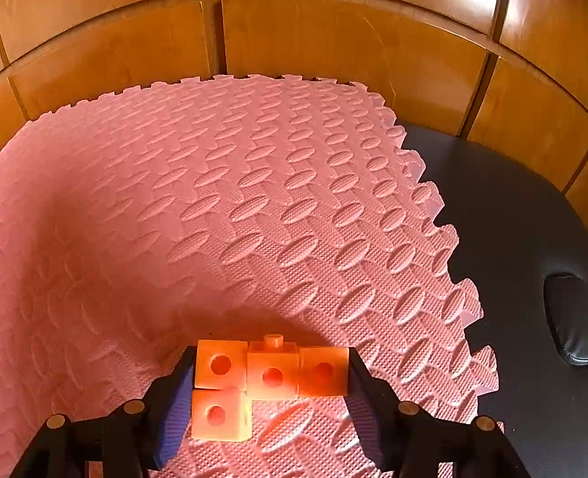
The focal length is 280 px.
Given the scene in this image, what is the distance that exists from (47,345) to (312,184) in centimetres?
20.1

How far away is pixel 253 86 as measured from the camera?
30.8 cm

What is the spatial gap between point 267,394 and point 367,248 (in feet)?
0.345

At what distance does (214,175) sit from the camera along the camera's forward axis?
19.5 centimetres

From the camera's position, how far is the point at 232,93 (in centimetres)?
29.2

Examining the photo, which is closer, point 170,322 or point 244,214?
point 170,322

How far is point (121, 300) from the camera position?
5.11 inches

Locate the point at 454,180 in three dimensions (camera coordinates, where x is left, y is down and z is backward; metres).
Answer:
(-0.156, -0.062, -0.239)

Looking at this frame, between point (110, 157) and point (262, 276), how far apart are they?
18.8 centimetres

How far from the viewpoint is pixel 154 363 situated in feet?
0.367

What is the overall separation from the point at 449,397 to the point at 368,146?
20.6cm

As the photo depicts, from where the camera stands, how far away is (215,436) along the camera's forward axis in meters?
0.085

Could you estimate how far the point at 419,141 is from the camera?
0.279m

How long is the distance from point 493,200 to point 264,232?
23.2 cm

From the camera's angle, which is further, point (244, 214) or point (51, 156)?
point (51, 156)

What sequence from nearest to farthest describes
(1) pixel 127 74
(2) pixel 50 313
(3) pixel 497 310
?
(2) pixel 50 313 < (3) pixel 497 310 < (1) pixel 127 74

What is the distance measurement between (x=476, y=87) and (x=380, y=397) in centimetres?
46.1

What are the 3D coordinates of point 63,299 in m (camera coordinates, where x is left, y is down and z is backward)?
(0.138, 0.032, -0.124)

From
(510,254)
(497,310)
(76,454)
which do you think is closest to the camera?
(76,454)

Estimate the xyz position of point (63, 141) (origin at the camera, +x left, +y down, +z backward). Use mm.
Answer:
(265, -128, -236)

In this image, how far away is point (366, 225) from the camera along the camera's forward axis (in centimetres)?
17.6

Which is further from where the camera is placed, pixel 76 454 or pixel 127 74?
pixel 127 74

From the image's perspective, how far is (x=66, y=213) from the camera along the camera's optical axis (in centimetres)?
16.7
